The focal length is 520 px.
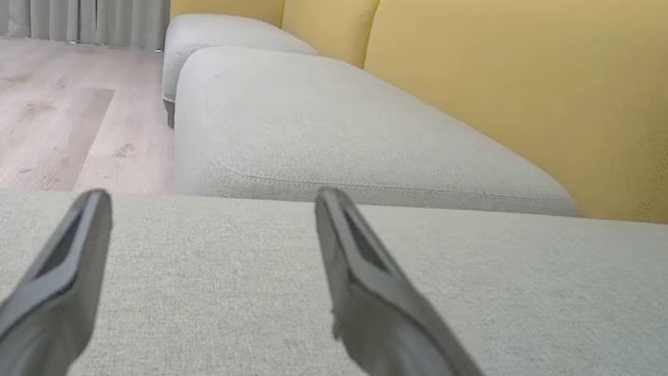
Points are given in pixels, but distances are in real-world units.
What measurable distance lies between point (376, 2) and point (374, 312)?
180.7 centimetres

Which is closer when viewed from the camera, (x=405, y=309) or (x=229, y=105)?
(x=405, y=309)

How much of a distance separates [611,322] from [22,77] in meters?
2.476

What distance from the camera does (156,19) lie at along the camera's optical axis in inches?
133.90

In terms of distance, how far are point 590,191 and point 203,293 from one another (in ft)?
2.404

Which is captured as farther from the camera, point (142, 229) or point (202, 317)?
point (142, 229)

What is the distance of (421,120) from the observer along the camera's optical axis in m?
1.002

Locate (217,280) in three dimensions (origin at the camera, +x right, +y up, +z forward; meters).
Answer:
(-0.077, -0.063, 0.345)

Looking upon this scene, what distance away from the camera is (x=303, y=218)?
1.549 feet

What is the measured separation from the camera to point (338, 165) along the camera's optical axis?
0.736 metres

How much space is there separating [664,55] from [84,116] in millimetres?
1691

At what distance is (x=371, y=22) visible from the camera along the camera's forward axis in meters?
1.792

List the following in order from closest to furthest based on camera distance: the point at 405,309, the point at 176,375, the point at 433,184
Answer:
the point at 405,309
the point at 176,375
the point at 433,184

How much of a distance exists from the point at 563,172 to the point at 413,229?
1.779 feet

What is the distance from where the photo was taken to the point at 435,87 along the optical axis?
4.412 ft

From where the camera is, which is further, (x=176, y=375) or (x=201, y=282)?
(x=201, y=282)

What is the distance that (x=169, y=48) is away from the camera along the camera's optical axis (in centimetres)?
186.2

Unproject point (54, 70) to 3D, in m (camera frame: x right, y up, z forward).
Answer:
(-1.402, 0.596, 2.396)

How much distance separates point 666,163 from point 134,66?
2.620m

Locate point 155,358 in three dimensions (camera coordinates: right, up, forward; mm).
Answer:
(-93, -91, 266)

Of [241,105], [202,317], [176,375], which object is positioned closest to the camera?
[176,375]

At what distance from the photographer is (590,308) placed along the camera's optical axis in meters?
0.415

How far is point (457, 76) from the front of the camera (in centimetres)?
126.2
